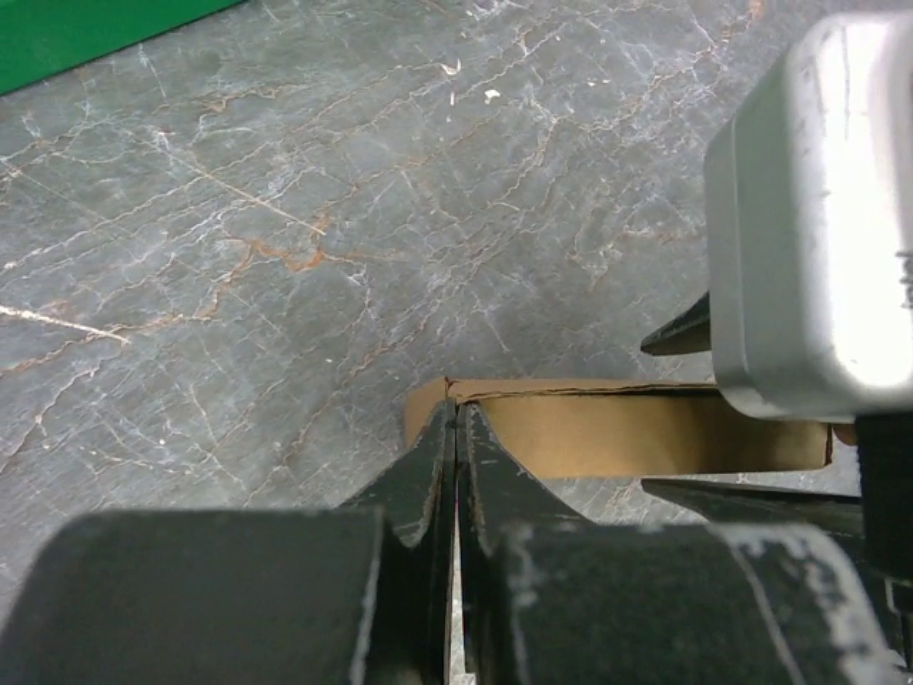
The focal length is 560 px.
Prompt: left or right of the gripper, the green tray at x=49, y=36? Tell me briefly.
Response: Left for the green tray at x=49, y=36.

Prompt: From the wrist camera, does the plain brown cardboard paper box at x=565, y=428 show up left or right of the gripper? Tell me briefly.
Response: I'm going with right.

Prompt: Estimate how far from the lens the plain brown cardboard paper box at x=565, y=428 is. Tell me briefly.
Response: Roughly 0.162m.

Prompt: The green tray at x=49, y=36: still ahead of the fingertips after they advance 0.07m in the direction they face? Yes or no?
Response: yes

